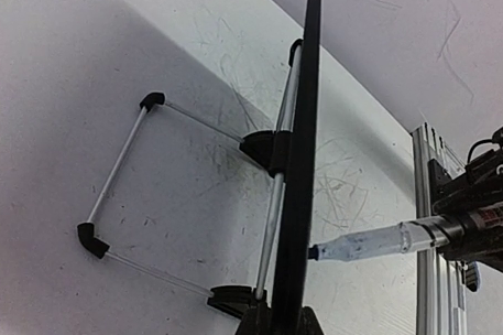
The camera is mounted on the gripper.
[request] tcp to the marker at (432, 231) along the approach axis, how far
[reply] 0.023 meters.
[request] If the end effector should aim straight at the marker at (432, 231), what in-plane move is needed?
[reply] Right by 0.047 meters; up by 0.010 meters.
